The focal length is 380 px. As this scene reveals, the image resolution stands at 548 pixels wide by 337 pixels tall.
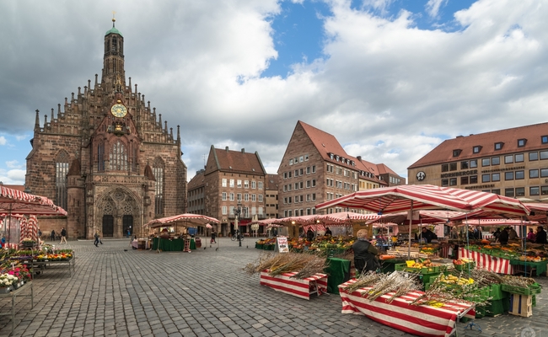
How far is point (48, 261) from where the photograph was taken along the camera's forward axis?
1214 centimetres

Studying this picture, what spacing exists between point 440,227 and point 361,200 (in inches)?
1254

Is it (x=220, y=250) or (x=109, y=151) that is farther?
(x=109, y=151)

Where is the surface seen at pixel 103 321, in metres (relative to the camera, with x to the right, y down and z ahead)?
(-3.12, 2.80, 6.89)

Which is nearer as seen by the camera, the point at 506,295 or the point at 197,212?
the point at 506,295

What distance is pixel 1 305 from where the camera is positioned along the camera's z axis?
8.09 meters

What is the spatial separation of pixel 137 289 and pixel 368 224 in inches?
649

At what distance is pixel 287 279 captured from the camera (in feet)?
30.0

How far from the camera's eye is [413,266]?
26.5ft

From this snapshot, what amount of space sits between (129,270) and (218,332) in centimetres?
939

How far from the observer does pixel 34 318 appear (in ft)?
23.2

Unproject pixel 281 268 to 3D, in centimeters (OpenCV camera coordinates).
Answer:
(18, 249, 938)

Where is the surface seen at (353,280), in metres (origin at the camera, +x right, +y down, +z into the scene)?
(1.57, 2.22, 7.42)

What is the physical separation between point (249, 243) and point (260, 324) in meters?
31.4

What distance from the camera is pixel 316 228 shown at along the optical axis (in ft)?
100

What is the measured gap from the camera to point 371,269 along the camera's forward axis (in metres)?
8.22

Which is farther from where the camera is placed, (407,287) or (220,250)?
(220,250)

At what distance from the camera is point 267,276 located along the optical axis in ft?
32.7

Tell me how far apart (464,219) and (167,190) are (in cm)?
4089

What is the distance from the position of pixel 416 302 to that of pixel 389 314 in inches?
24.2

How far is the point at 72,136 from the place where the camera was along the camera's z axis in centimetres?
4800

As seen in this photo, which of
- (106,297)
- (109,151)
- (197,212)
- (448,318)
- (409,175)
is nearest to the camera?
(448,318)

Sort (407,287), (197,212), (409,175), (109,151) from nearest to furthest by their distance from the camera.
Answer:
(407,287) → (109,151) → (409,175) → (197,212)
